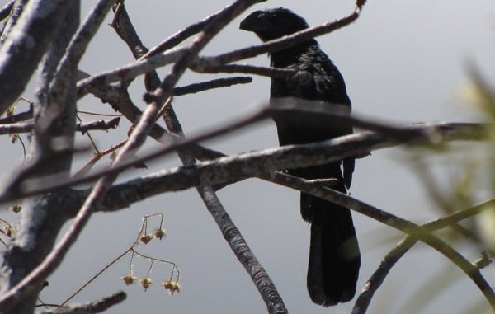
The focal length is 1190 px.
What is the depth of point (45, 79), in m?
0.97
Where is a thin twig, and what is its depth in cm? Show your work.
Pixel: (210, 85)
Edges: (172, 91), (252, 78)
Apparent span = √((252 - 172)² + (91 - 78)²) = 81 px
True span ≈ 7.8 cm
Depth = focal length × true span / apparent span = 1190 × 7.8 / 81 = 114.6 cm
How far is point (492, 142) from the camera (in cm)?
81.9
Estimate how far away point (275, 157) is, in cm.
92.0
